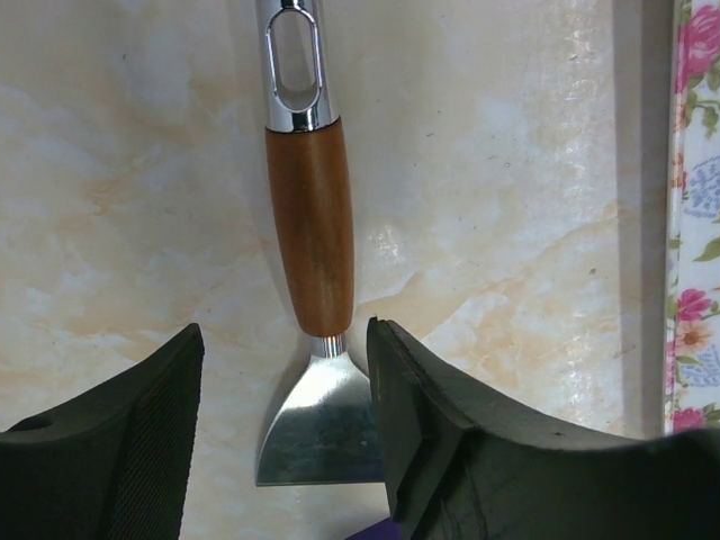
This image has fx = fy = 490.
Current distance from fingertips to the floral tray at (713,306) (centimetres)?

16.3 cm

